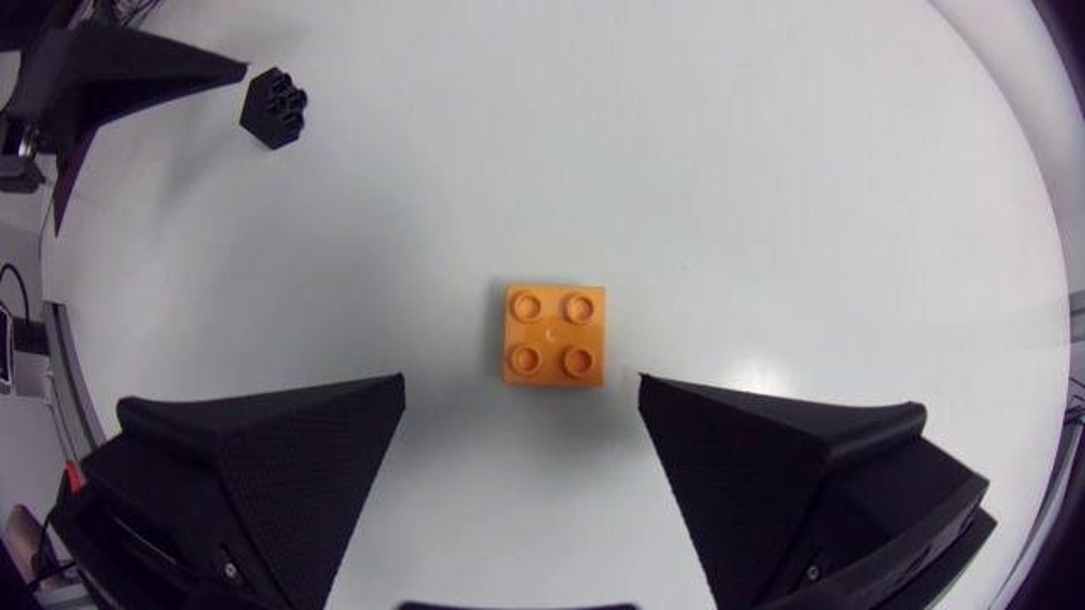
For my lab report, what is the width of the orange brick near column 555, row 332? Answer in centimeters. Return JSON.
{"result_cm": 3.2}
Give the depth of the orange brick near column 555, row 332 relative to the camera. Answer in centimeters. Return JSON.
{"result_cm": 11.9}
